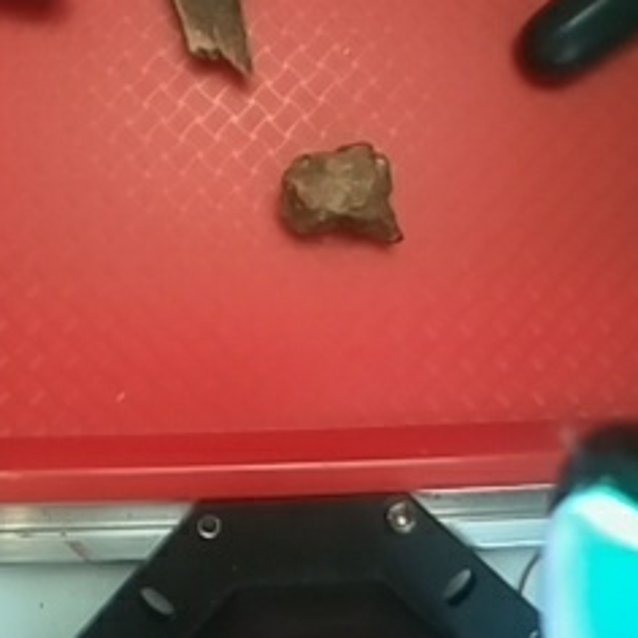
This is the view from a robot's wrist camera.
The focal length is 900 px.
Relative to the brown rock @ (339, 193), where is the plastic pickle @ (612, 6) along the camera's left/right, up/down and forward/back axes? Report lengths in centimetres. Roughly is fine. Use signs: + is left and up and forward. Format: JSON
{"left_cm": -10, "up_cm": 7, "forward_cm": 1}

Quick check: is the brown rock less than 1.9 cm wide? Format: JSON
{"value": false}

